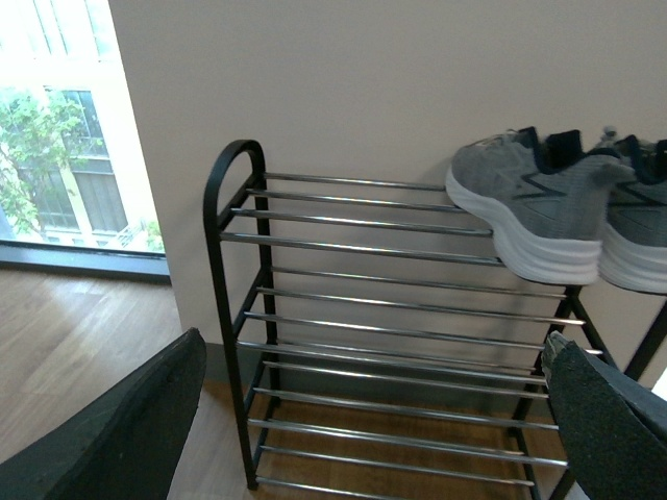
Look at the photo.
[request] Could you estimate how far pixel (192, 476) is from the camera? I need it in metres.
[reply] I'd estimate 0.733 meters.
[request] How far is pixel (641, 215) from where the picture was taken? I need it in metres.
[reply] It's roughly 0.315 meters from the lens.
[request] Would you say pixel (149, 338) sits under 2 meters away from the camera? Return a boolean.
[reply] true
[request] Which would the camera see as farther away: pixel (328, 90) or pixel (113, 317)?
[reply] Pixel (113, 317) is farther.
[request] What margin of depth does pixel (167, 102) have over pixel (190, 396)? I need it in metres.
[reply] I'd say 0.449 meters.
